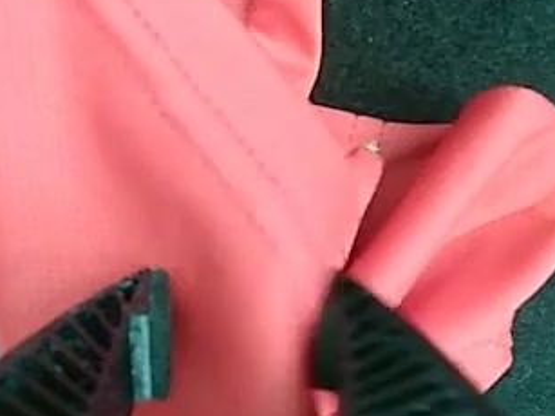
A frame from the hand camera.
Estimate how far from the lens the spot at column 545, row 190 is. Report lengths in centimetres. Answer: 15.7 centimetres.
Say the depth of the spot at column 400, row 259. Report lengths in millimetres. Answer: 145 millimetres.
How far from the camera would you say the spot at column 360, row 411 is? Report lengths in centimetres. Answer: 10.1 centimetres.
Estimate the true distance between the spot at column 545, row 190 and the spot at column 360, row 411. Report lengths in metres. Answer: 0.074 metres.
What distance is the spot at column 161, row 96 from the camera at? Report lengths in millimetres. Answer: 134 millimetres.
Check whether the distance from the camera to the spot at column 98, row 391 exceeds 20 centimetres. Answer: No.
